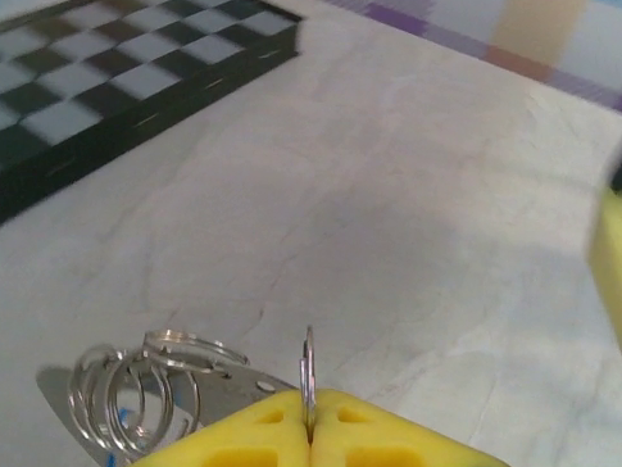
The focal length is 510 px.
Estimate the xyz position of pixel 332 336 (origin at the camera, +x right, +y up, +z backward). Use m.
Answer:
(0.014, -0.065, -0.316)

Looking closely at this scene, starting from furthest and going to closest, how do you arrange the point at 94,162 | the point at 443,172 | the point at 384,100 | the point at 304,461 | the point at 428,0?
the point at 428,0 > the point at 384,100 > the point at 443,172 > the point at 94,162 > the point at 304,461

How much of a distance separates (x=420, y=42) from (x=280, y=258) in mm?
388

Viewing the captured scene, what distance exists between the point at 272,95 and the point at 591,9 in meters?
0.393

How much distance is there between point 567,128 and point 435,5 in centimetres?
26.8

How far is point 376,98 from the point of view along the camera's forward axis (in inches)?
20.13

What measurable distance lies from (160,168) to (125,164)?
2.9 cm

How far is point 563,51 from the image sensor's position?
619mm

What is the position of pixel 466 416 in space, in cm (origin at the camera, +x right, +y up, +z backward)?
(8.9, -10.5, -29.1)

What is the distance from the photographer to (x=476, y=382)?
306 mm

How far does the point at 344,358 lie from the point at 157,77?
0.908 ft

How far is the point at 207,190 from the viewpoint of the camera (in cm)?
39.1

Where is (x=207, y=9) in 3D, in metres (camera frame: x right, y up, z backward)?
(-0.107, 0.230, -0.512)

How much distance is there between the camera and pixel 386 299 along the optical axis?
1.120 feet

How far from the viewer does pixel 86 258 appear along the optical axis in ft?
1.094

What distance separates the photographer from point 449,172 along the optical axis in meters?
0.443

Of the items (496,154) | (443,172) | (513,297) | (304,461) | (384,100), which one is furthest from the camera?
(384,100)

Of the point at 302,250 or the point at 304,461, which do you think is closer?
the point at 304,461

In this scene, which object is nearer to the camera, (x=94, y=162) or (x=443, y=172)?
(x=94, y=162)

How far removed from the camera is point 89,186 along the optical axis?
37.8cm

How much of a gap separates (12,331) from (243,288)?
0.138m

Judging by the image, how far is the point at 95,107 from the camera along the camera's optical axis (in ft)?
1.247
